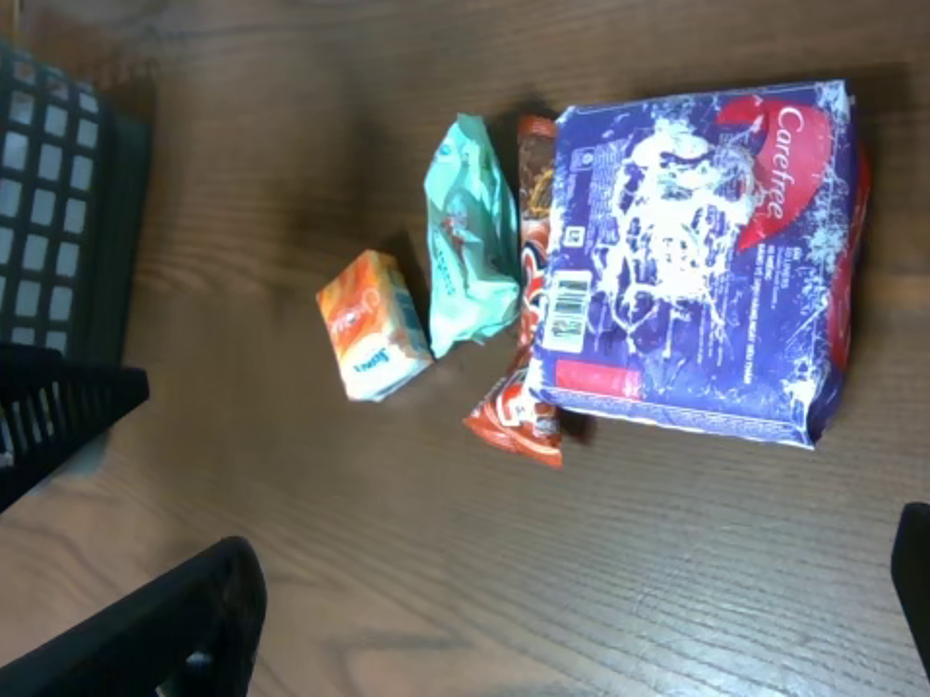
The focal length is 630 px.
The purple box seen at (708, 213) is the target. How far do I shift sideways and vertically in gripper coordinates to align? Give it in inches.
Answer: 2.0 inches to the right; 0.8 inches up
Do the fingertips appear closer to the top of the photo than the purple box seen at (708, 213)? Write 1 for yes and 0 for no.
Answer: 0
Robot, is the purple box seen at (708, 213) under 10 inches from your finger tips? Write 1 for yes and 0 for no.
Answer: 1
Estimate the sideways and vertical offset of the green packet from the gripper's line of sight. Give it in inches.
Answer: 1.8 inches to the left; 0.1 inches up
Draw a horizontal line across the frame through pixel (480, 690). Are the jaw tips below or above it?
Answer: above
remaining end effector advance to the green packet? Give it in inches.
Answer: 9.7 inches
